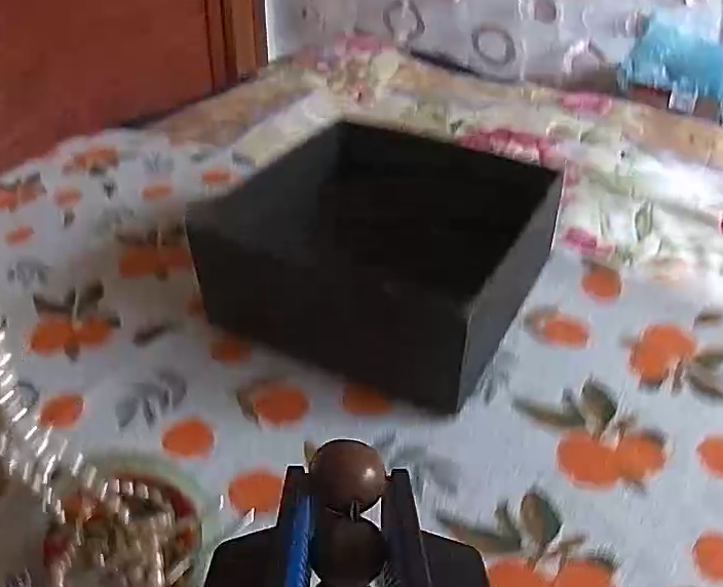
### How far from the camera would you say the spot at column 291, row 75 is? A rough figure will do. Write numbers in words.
one hundred thirty-four centimetres

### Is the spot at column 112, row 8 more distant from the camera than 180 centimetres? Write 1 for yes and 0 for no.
0

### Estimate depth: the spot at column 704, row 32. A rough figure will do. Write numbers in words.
one hundred sixty-seven centimetres

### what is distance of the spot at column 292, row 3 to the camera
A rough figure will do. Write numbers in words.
two hundred twenty-four centimetres

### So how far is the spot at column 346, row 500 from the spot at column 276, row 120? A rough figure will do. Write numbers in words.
one hundred nine centimetres

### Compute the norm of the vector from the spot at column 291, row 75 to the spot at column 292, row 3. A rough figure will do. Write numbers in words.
one hundred ten centimetres

